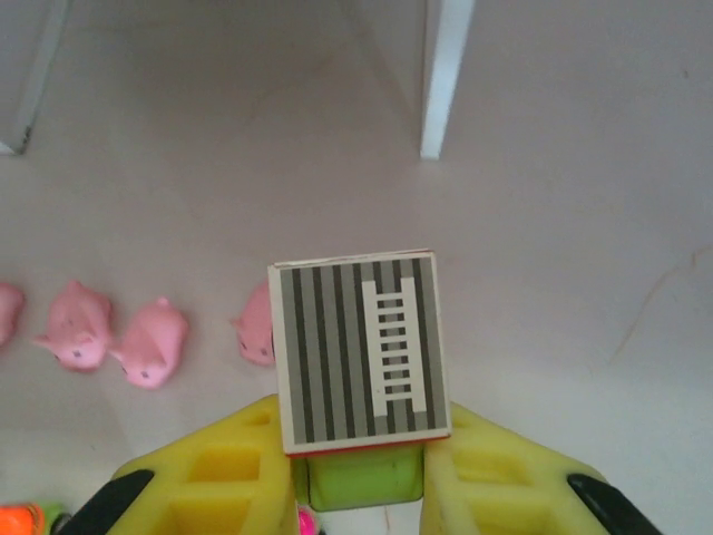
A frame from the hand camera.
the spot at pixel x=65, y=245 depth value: 28 cm.
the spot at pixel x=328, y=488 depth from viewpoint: 7 cm.
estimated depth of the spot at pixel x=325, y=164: 28 cm.
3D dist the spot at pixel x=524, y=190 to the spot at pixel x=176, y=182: 22 cm.
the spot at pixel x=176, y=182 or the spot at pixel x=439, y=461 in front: The spot at pixel x=439, y=461.
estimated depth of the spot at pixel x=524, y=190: 27 cm.
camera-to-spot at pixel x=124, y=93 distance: 31 cm.
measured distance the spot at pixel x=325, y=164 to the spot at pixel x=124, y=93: 16 cm.
